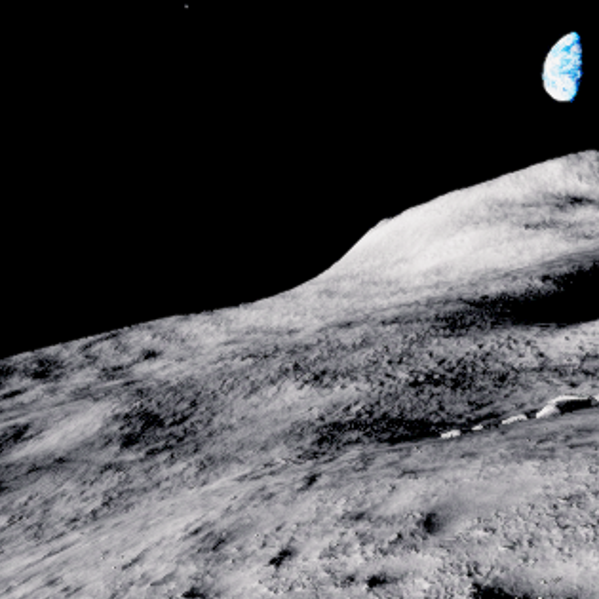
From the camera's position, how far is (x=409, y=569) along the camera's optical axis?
15.4ft

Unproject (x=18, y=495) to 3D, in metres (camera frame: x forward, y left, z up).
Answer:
(42.85, 19.11, -13.81)

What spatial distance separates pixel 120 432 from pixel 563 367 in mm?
42802

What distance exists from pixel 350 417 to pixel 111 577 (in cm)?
3403

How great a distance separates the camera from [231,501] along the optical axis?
1408 centimetres

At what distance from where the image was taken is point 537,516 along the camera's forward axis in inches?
195

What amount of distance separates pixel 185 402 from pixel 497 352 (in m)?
35.7

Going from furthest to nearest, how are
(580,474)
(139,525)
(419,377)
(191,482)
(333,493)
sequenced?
(419,377) → (191,482) → (139,525) → (333,493) → (580,474)

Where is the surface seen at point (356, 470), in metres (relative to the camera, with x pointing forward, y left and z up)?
(12.03, -1.17, -3.56)

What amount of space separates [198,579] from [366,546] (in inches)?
97.4

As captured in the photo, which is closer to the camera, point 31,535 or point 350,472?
point 350,472

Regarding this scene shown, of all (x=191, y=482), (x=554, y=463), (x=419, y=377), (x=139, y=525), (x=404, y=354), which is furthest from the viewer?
(x=404, y=354)

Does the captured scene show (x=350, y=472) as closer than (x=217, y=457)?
Yes

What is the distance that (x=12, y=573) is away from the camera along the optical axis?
17.3 m

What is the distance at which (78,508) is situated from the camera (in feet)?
107

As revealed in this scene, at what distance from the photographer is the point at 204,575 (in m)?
7.26

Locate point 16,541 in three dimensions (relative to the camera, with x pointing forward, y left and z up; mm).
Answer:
(27878, 12723, -11136)

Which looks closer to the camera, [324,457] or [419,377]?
[324,457]

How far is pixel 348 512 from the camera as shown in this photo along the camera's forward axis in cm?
784

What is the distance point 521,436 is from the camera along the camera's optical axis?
10.1 metres

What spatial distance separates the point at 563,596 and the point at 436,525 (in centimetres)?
249

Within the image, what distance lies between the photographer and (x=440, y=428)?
1100 inches

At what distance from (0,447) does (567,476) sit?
255ft
